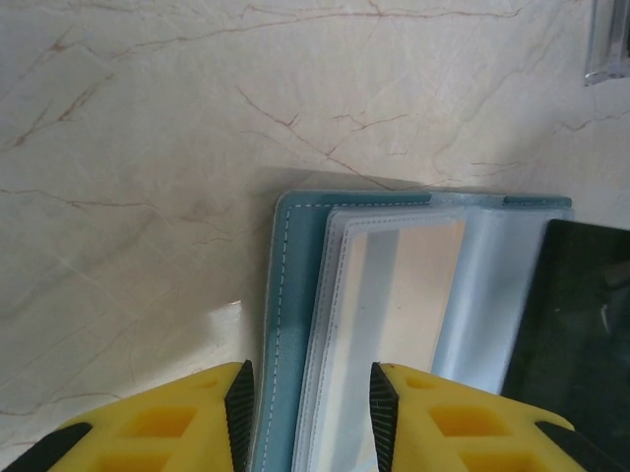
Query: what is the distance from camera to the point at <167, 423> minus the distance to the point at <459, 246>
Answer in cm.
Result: Roughly -6 centimeters.
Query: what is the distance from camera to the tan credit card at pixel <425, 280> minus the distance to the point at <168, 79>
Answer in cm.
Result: Roughly 4 centimeters.
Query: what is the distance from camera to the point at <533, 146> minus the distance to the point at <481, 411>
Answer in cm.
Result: Roughly 9 centimeters.
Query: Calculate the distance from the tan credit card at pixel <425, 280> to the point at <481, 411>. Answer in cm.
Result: Around 6 centimeters, point to point.
